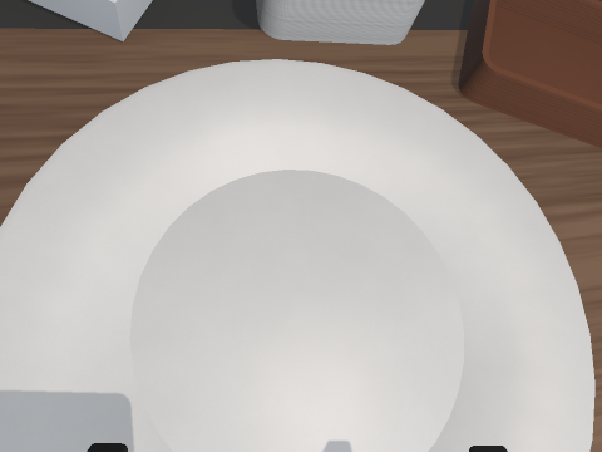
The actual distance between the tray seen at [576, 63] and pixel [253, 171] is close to 22.8cm.
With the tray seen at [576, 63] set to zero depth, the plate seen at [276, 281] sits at -9.0cm.
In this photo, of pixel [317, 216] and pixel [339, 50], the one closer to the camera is pixel [317, 216].
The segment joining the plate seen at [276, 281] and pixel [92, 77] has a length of 14.2cm.
